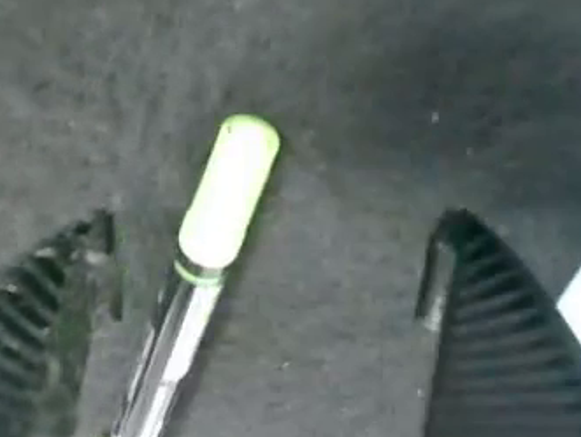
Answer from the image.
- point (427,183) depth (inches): 5.1
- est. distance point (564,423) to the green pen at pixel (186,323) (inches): 2.9
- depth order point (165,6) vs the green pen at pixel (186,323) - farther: green pen at pixel (186,323)
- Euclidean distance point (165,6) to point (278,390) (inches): 3.5
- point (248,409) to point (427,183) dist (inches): 2.7
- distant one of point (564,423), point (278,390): point (278,390)
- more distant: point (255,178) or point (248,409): point (248,409)
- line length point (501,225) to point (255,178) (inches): 1.6
